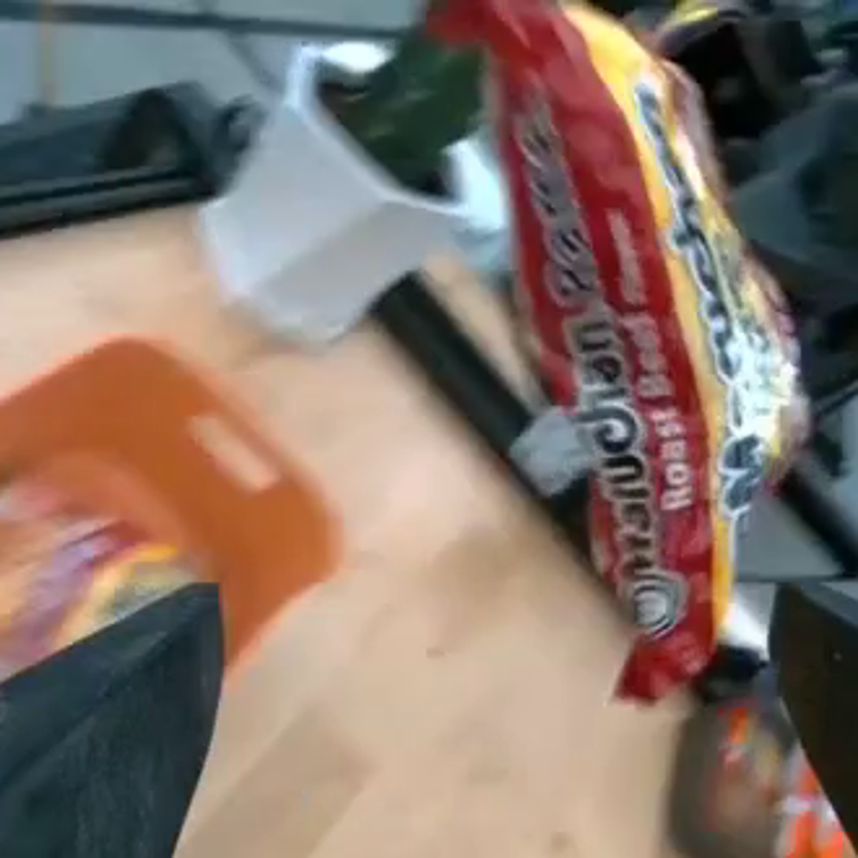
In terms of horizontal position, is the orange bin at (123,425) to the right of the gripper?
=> no
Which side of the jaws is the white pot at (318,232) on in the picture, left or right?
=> left
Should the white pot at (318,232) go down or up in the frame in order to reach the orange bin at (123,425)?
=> down
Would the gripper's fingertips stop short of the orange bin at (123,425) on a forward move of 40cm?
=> no
